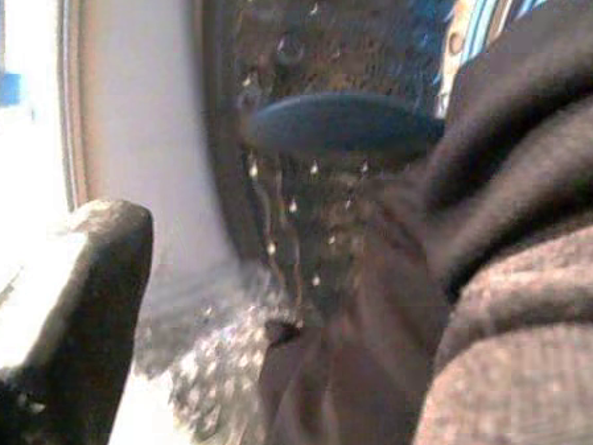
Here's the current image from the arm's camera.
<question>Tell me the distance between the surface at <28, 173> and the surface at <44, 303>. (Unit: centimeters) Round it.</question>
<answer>Roughly 19 centimeters</answer>
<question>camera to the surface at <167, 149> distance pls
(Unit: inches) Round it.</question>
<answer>Roughly 11 inches</answer>
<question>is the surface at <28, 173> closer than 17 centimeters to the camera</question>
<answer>No</answer>
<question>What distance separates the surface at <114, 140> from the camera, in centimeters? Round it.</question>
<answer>Roughly 25 centimeters</answer>
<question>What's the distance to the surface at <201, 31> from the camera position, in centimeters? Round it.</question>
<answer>Roughly 31 centimeters</answer>
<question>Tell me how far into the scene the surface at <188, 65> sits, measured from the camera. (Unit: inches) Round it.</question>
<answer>Roughly 12 inches</answer>
